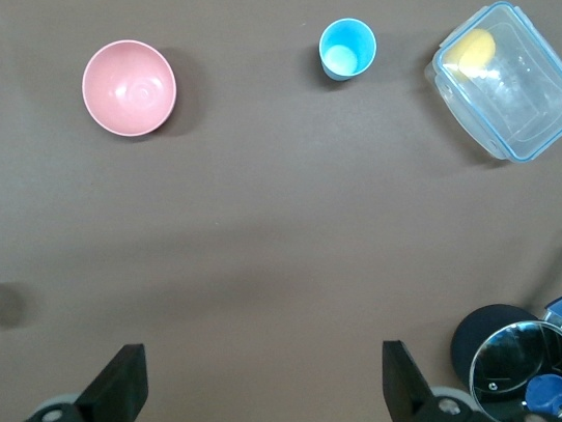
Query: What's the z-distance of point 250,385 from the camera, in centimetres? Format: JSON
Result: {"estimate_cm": 67}
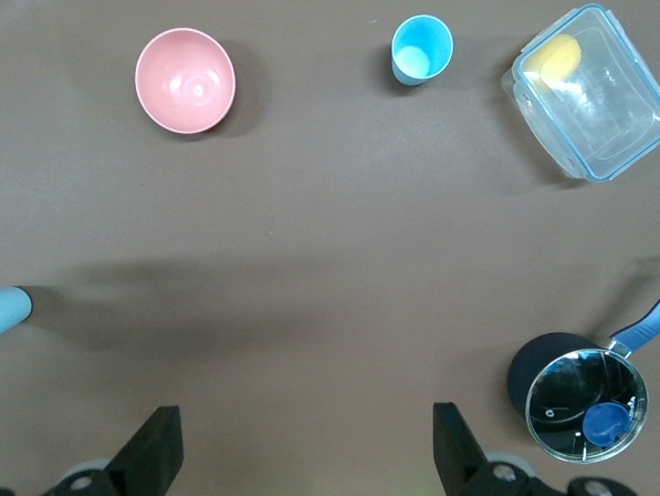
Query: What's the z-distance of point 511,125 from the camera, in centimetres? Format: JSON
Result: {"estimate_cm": 62}
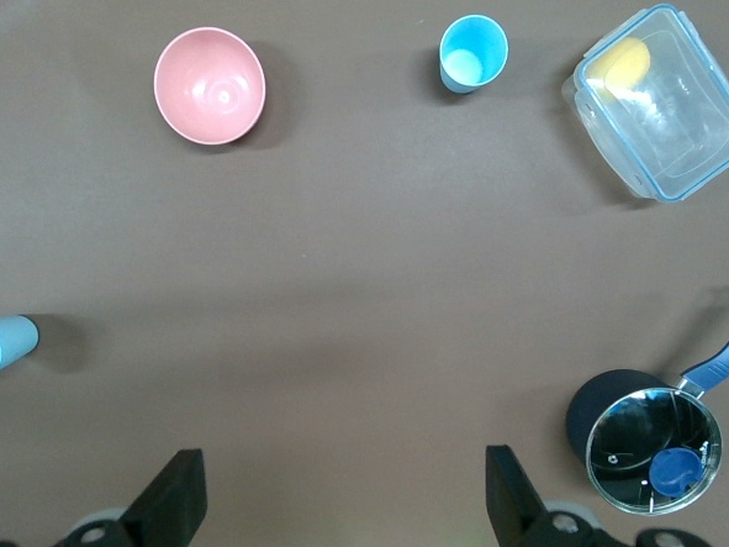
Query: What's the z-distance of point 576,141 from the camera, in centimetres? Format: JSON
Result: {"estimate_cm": 61}
